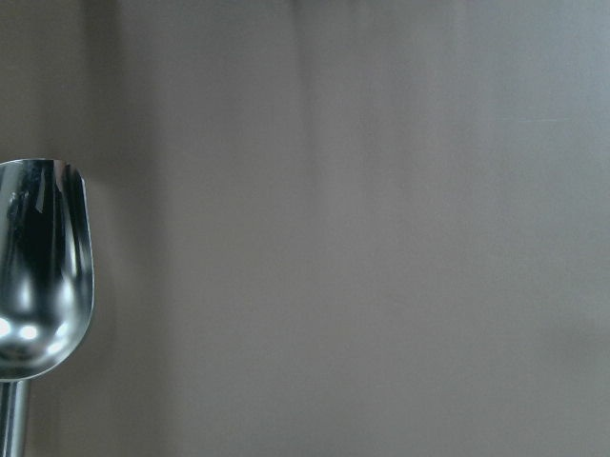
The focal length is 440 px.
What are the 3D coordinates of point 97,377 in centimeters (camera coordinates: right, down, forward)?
(-15.7, 11.3, 33.1)

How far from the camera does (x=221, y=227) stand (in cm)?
33.2

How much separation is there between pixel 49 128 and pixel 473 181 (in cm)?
31.9

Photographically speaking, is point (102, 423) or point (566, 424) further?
point (566, 424)

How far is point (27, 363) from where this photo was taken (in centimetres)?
28.6

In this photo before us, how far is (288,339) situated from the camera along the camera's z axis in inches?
13.49

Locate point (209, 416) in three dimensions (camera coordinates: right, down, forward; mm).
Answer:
(-75, 147, 341)

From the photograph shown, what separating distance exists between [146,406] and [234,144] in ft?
0.69

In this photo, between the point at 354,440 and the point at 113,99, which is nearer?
the point at 113,99

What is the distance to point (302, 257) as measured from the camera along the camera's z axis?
339 millimetres

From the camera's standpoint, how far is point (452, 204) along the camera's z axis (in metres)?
0.35

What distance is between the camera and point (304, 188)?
0.34 m

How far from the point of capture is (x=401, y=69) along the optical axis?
336 millimetres

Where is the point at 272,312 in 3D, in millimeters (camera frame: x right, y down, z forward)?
(-26, 66, 340)

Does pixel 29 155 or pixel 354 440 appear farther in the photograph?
pixel 354 440

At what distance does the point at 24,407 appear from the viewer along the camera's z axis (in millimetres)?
289

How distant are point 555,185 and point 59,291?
14.93 inches

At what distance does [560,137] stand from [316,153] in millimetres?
197

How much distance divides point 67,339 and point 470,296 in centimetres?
29.9

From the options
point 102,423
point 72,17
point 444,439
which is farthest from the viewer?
point 444,439

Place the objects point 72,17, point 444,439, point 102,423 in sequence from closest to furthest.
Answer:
point 72,17 → point 102,423 → point 444,439

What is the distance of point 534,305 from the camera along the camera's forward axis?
0.36 meters

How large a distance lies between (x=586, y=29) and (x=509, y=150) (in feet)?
0.38
